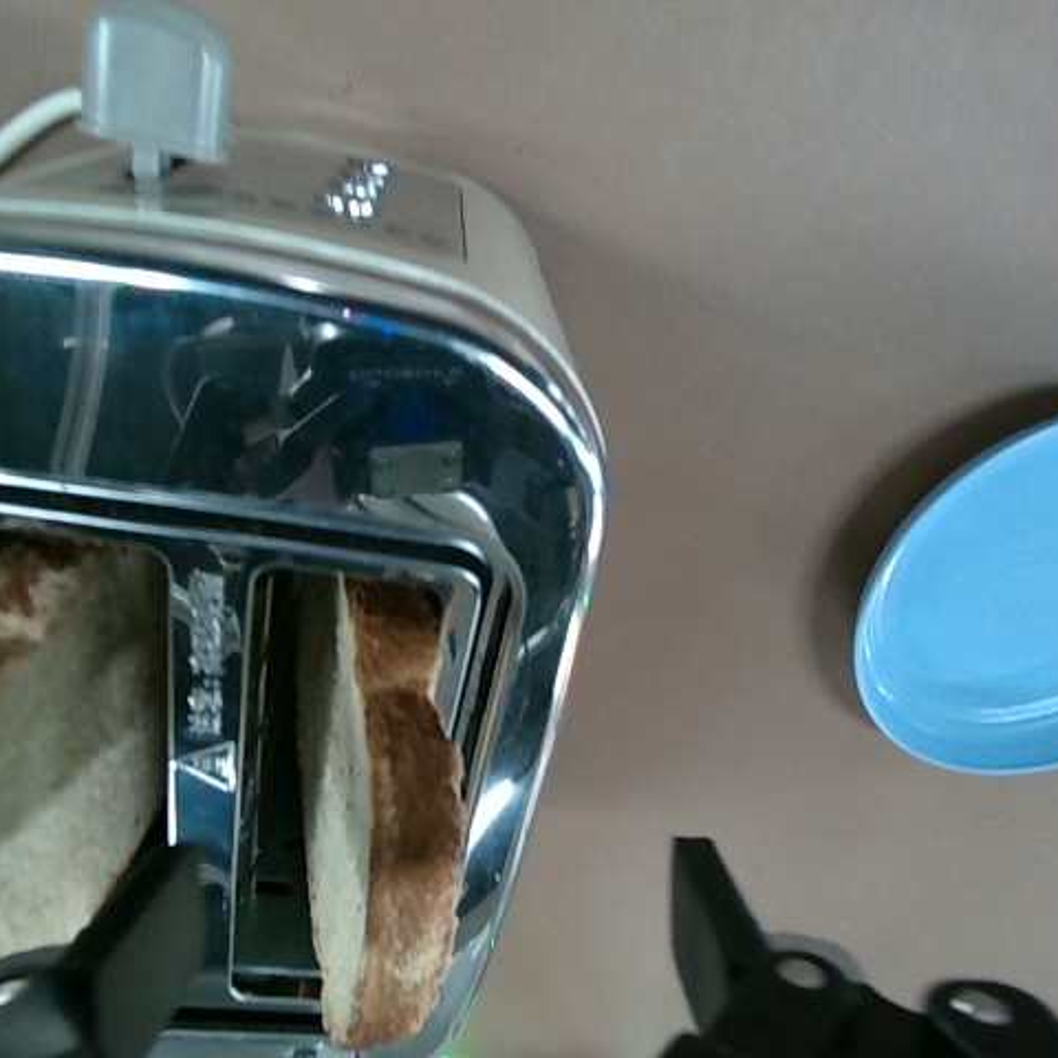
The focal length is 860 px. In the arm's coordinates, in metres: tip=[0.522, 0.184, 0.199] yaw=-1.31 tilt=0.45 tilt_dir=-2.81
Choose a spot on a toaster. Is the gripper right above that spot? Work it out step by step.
Toaster: at (278, 364)
Going straight down, the gripper lands at: (440, 861)
Offset right in the picture ≈ -0.021 m
Offset up in the picture ≈ 0.092 m
Picture right, in the arm's axes = (cos(yaw), sin(yaw)) = (cos(-1.31), sin(-1.31)) = (0.258, -0.966)
Picture up, in the arm's axes = (-sin(yaw), cos(yaw)) = (0.966, 0.258)
Move = offset right × picture right + offset up × picture up = -0.021 × (0.258, -0.966) + 0.092 × (0.966, 0.258) = (0.083, 0.044) m
Goal = tip + move = (0.522, 0.184) + (0.083, 0.044) = (0.605, 0.228) m
Distance to move = √(0.083² + 0.044²) = 0.094 m
Lined up (within 0.02 m)? 0.094 ≥ 0.02, so no
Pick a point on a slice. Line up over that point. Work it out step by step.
Slice: at (382, 770)
Going straight down, the gripper lands at: (440, 861)
Offset right in the picture ≈ -0.008 m
Offset up in the picture ≈ 0.028 m
Picture right, in the arm's axes = (cos(yaw), sin(yaw)) = (cos(-1.31), sin(-1.31)) = (0.258, -0.966)
Picture up, in the arm's axes = (-sin(yaw), cos(yaw)) = (0.966, 0.258)
Move = offset right × picture right + offset up × picture up = -0.008 × (0.258, -0.966) + 0.028 × (0.966, 0.258) = (0.025, 0.015) m
Goal = tip + move = (0.522, 0.184) + (0.025, 0.015) = (0.547, 0.199) m
Distance to move = √(0.025² + 0.015²) = 0.029 m
Already lined up (within 0.02 m)? 0.029 ≥ 0.02, so no
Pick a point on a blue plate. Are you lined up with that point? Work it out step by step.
Blue plate: at (1023, 638)
Going straight down, the gripper lands at: (440, 861)
Offset right in the picture ≈ 0.271 m
Offset up in the picture ≈ -0.117 m, ignoring height (the point only appears above the landing spot because of the viewpoint)
Picture right, in the arm's axes = (cos(yaw), sin(yaw)) = (cos(-1.31), sin(-1.31)) = (0.258, -0.966)
Picture up, in the arm's axes = (-sin(yaw), cos(yaw)) = (0.966, 0.258)
Move = offset right × picture right + offset up × picture up = 0.271 × (0.258, -0.966) + (-0.117) × (0.966, 0.258) = (-0.043, -0.292) m
Goal = tip + move = (0.522, 0.184) + (-0.043, -0.292) = (0.479, -0.108) m
Distance to move = √((-0.043)² + (-0.292)²) = 0.295 m
Lined up (within 0.02 m)? 0.295 ≥ 0.02, so no
